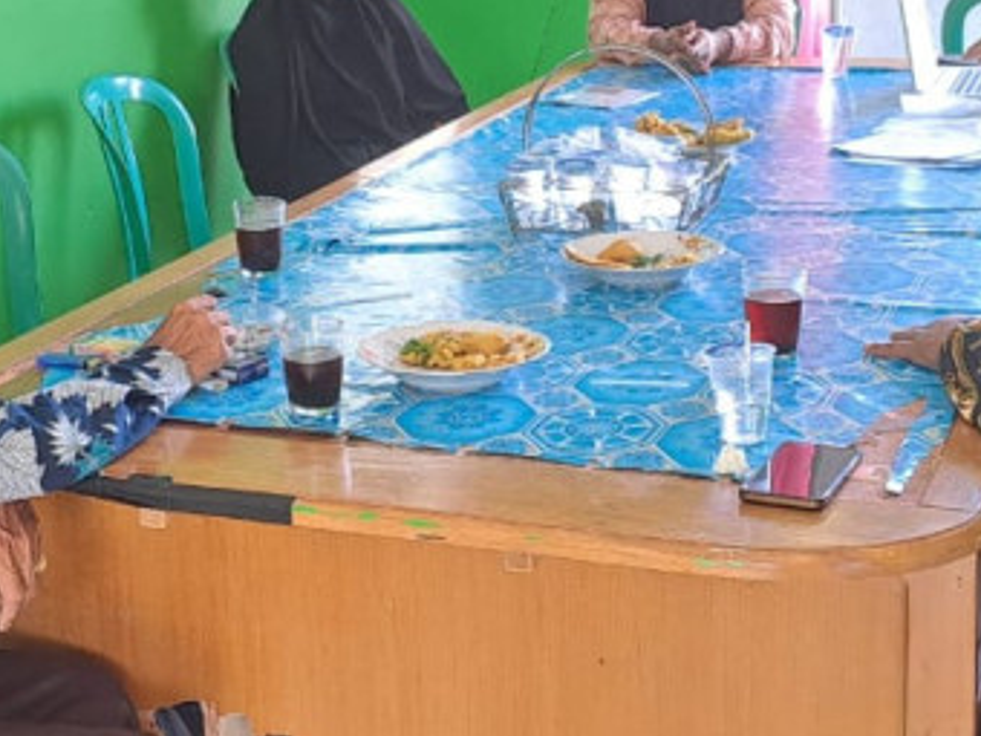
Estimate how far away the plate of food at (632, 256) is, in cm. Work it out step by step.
Endpoints: (563, 256), (723, 249)
True size ≈ 19.6 cm
Apparent size = √((723 - 563)² + (256 - 249)²) = 160 px
Focal length ≈ 1850 px
Depth = focal length · true size / apparent size = 1850 · 19.6 / 160 = 226.6 cm
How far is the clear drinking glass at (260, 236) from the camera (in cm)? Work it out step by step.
Endpoints: (261, 196), (258, 275)
True size ≈ 9.9 cm
Apparent size = √((261 - 258)² + (275 - 196)²) = 79 px
Depth = focal length · true size / apparent size = 1850 · 9.9 / 79 = 231.8 cm
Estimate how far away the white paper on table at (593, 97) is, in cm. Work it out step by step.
Endpoints: (546, 96), (656, 96)
True size ≈ 21.3 cm
Apparent size = 656 - 546 = 110 px
Depth = focal length · true size / apparent size = 1850 · 21.3 / 110 = 358.2 cm
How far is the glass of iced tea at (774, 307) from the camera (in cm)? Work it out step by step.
Endpoints: (779, 270), (779, 355)
True size ≈ 8.9 cm
Apparent size = 355 - 270 = 85 px
Depth = focal length · true size / apparent size = 1850 · 8.9 / 85 = 193.7 cm
